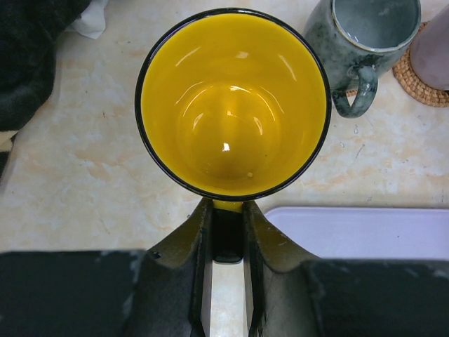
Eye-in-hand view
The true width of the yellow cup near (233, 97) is 0.09 m.
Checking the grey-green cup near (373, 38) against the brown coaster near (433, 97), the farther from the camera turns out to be the brown coaster.
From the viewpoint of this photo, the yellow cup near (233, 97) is 0.17 m away.
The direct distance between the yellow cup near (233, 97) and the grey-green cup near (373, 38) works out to 0.17 m.
